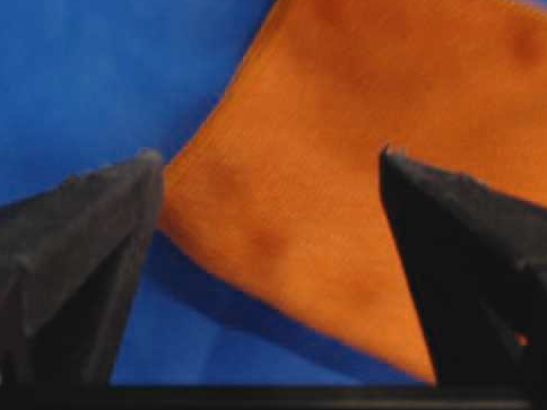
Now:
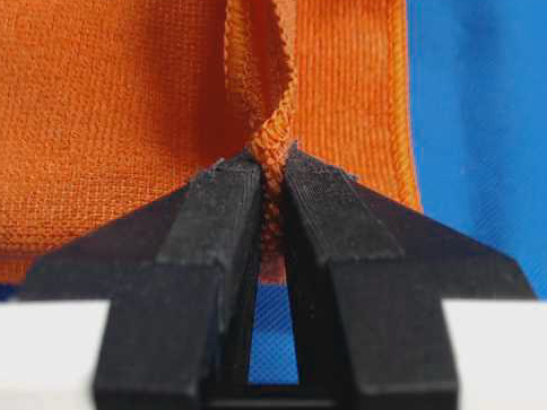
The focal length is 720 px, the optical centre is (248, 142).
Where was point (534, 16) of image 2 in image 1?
out of view
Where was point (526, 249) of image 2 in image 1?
out of view
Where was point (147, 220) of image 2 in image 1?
on the gripper
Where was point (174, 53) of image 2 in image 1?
out of view
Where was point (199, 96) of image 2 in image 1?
out of view
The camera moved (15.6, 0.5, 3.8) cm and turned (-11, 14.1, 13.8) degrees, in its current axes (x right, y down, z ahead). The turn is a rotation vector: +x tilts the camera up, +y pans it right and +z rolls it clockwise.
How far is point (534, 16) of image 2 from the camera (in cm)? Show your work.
In image 1: out of view, so can't triangulate
Depth by eye ≈ 23.3 cm
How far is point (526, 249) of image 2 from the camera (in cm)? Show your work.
In image 1: out of view, so can't triangulate
Depth by eye ≈ 20.7 cm
